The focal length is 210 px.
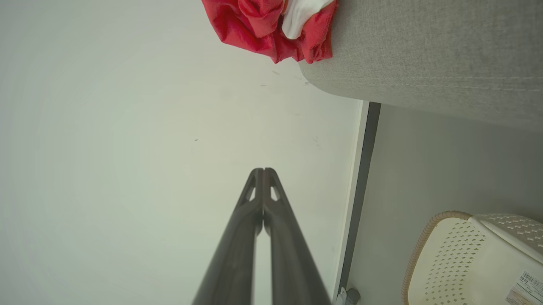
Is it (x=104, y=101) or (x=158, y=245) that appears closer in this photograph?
(x=104, y=101)

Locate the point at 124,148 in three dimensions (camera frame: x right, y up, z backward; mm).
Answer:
(-443, 58, -606)

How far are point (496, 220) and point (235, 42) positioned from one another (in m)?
0.47

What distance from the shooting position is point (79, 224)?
677 mm

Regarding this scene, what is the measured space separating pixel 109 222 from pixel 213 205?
1.188 ft

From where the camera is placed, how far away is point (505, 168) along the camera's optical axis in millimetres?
359

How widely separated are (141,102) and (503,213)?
2.830ft

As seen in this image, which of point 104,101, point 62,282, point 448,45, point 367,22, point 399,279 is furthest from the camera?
point 62,282

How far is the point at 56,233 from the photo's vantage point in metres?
0.67

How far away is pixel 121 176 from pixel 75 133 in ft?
0.55

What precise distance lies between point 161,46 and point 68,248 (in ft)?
2.56

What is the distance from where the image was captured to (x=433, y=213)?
52.0 cm

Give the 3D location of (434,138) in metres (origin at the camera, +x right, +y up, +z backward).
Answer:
(0.398, 0.073, -0.501)

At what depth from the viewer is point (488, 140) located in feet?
1.26

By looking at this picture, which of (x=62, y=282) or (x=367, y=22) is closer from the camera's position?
(x=367, y=22)

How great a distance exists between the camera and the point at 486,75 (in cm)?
12.2

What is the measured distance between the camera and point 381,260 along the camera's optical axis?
0.74 metres

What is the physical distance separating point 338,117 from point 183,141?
0.48 m

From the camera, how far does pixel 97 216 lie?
679mm

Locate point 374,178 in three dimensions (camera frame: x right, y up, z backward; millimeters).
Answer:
(363, -36, -740)

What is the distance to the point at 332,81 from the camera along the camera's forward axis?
1.121 ft

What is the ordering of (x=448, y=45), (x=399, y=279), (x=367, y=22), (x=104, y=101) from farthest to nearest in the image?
1. (x=399, y=279)
2. (x=104, y=101)
3. (x=367, y=22)
4. (x=448, y=45)

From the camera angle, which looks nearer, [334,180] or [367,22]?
[367,22]
